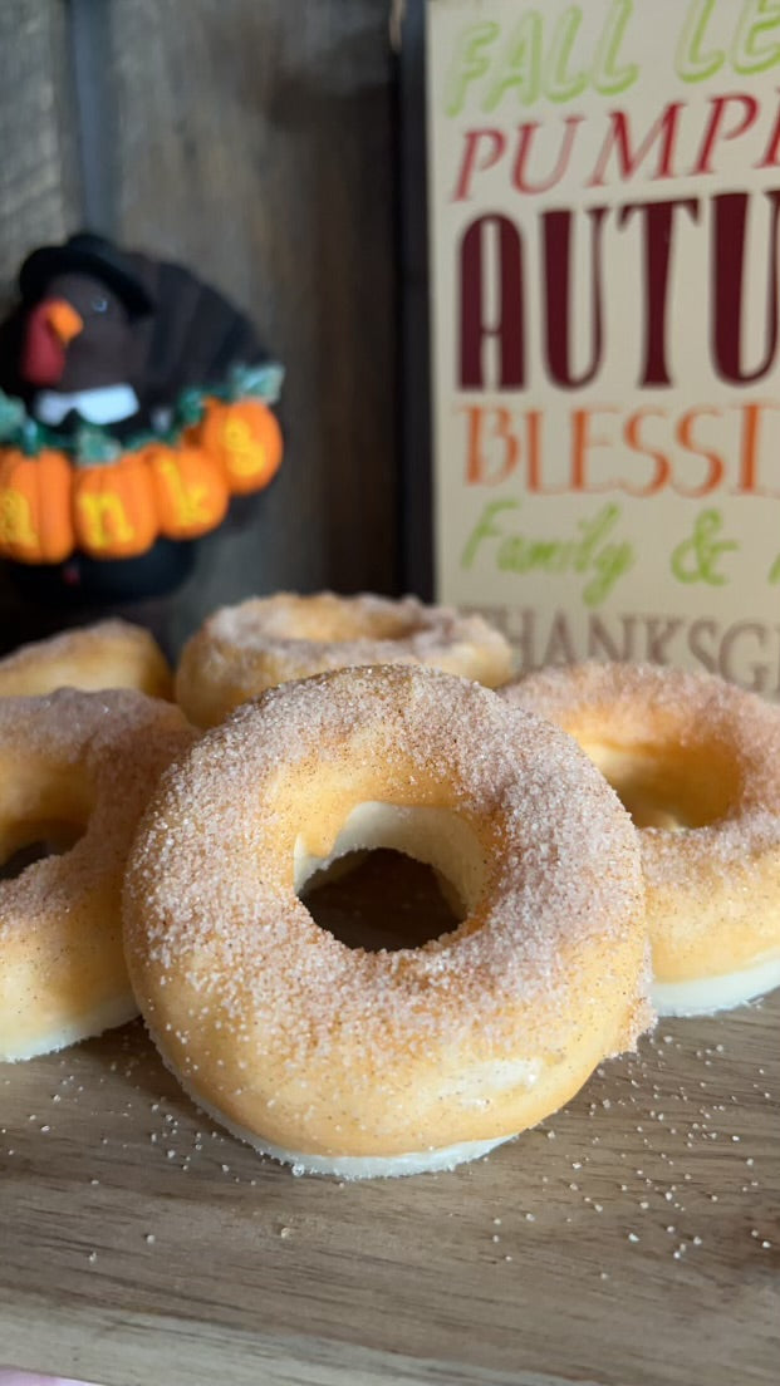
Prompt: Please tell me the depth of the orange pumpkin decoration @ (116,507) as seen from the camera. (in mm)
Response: 390 mm.

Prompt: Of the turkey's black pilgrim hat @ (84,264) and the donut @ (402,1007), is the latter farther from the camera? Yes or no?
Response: No.

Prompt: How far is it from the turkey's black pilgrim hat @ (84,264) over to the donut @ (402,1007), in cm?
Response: 20.9 cm.

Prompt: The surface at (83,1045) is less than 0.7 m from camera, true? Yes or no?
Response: Yes.

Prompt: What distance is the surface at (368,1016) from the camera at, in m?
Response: 0.262 m.

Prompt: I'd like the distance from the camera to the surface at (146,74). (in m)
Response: 0.428 m.

